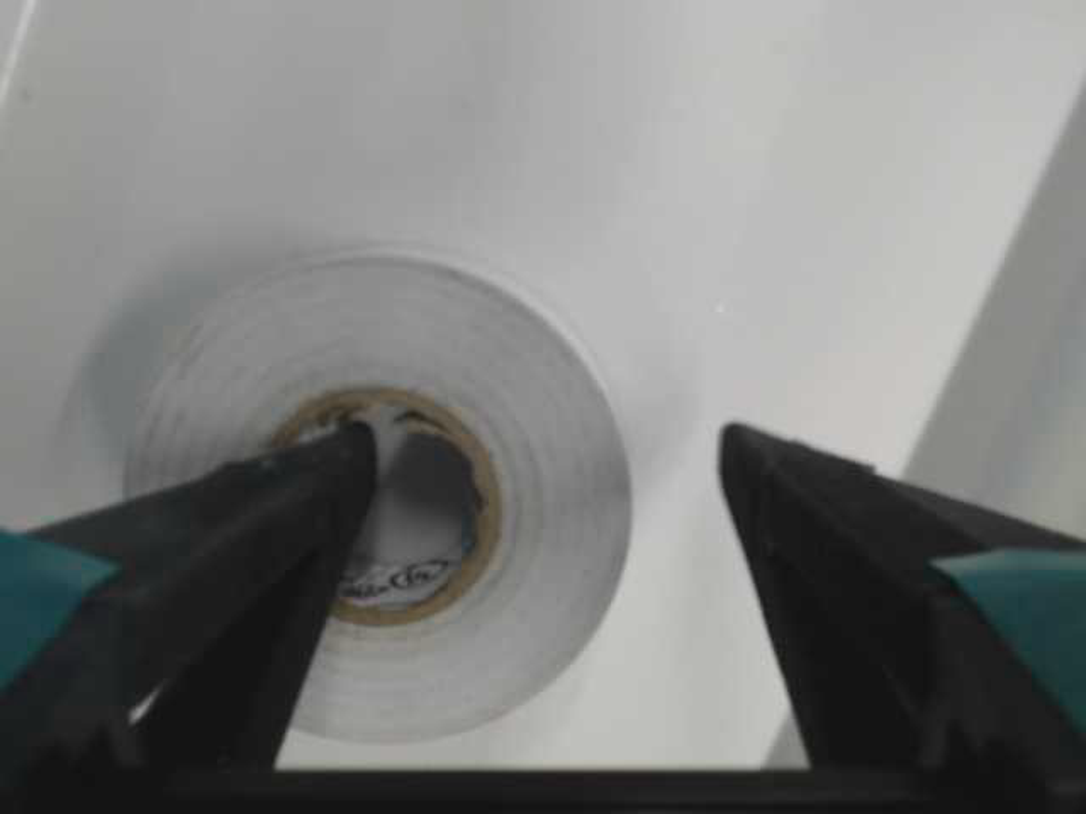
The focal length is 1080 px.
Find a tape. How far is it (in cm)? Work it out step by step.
Pixel: (481, 580)
Edges: (253, 282), (545, 685)
Size in pixels = sqrt((545 - 253)^2 + (685 - 282)^2) = 498 px
Real size ≈ 7.3 cm
Depth = focal length * real size / size in pixels = 1080 * 7.3 / 498 = 15.8 cm
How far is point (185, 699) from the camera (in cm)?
12.5
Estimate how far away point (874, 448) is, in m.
0.181
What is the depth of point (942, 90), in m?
0.171
